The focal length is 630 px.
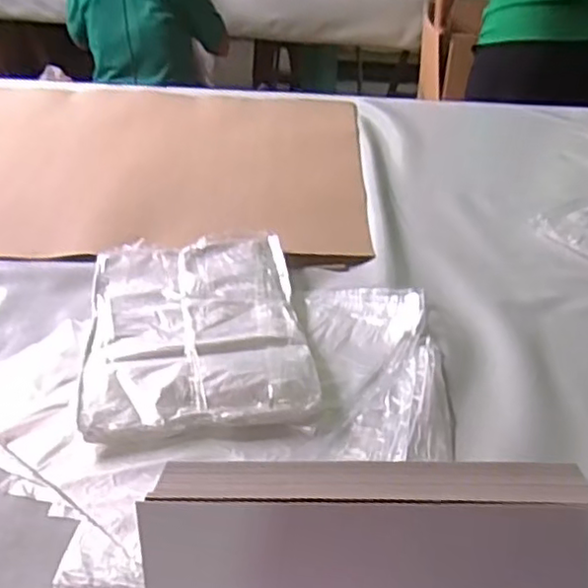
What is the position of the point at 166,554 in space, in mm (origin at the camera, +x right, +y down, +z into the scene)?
(-71, 144, 329)

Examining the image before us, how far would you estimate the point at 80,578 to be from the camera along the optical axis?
0.458 meters

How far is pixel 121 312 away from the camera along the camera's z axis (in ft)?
2.423

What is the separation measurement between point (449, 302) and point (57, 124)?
2.553 ft

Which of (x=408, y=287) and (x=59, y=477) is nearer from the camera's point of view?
(x=59, y=477)

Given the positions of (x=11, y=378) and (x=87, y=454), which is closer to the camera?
(x=87, y=454)

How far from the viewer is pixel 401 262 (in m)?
0.836

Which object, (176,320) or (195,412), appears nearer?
(195,412)

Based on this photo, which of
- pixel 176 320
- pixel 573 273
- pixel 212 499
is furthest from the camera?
pixel 573 273

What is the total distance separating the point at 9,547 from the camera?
1.597 ft

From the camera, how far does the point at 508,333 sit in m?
0.715

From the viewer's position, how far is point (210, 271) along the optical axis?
2.619ft

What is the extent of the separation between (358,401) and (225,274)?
0.829ft

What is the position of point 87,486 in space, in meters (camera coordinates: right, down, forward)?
(-0.180, 0.171, 0.539)

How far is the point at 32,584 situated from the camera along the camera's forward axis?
1.495ft

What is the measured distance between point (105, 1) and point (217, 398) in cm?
165.2

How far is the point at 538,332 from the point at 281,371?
30.5 centimetres

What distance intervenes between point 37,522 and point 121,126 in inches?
32.75

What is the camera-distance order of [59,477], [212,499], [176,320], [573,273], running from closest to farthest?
[212,499], [59,477], [176,320], [573,273]

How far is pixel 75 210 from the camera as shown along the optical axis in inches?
37.92

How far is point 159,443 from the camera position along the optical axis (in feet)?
1.897

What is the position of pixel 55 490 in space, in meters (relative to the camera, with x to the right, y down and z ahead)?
(-0.205, 0.173, 0.535)

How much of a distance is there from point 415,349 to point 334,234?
0.278 metres
